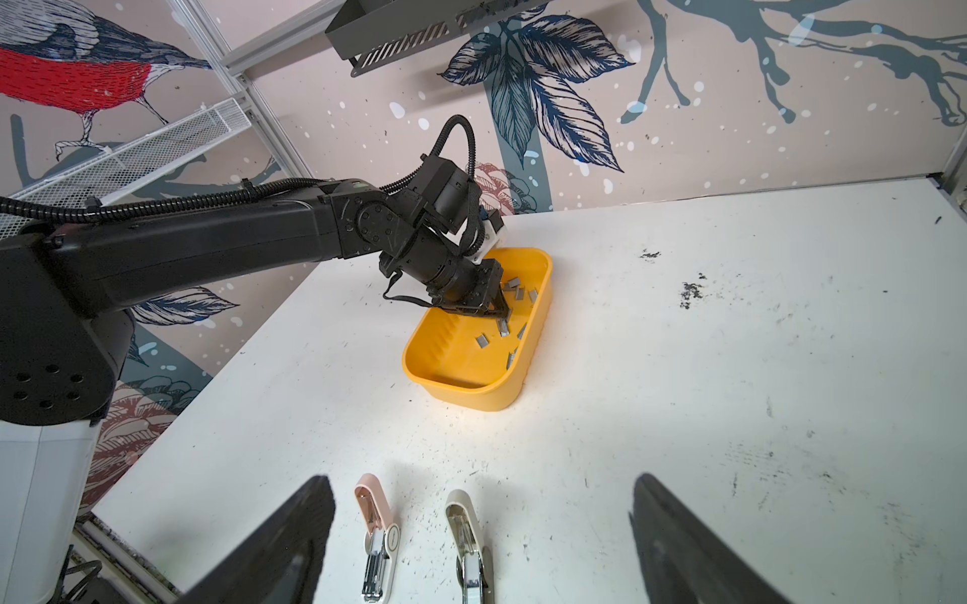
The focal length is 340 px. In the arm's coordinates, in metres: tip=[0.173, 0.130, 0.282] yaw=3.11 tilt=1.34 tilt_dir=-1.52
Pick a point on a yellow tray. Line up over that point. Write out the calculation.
Yellow tray: at (461, 372)
Spot straight below the gripper: below the image
Error right in the image ≈ -0.117 m
Error up in the image ≈ 0.262 m
Image right, in the arm's axes = (cos(yaw), sin(yaw)) = (cos(3.11), sin(3.11)) = (-1.000, 0.032)
Image up, in the arm's axes = (-sin(yaw), cos(yaw)) = (-0.032, -1.000)
Move = error right × image right + error up × image up = -0.117 × (-1.000, 0.032) + 0.262 × (-0.032, -1.000) = (0.109, -0.266) m
New position = tip + move = (0.173, 0.130) + (0.109, -0.266) = (0.282, -0.136) m
Length of the move = √(0.109² + (-0.266)²) = 0.287 m
Lined up already (within 0.02 m)? 0.287 ≥ 0.02, so no
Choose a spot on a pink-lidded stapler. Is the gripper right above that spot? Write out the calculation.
Pink-lidded stapler: at (381, 527)
Spot straight below the gripper: below the image
Error right in the image ≈ -0.192 m
Error up in the image ≈ 0.082 m
Image right, in the arm's axes = (cos(yaw), sin(yaw)) = (cos(3.11), sin(3.11)) = (-1.000, 0.032)
Image up, in the arm's axes = (-sin(yaw), cos(yaw)) = (-0.032, -1.000)
Move = error right × image right + error up × image up = -0.192 × (-1.000, 0.032) + 0.082 × (-0.032, -1.000) = (0.189, -0.088) m
New position = tip + move = (0.173, 0.130) + (0.189, -0.088) = (0.362, 0.042) m
Length of the move = √(0.189² + (-0.088)²) = 0.208 m
Lined up (within 0.02 m)? 0.208 ≥ 0.02, so no
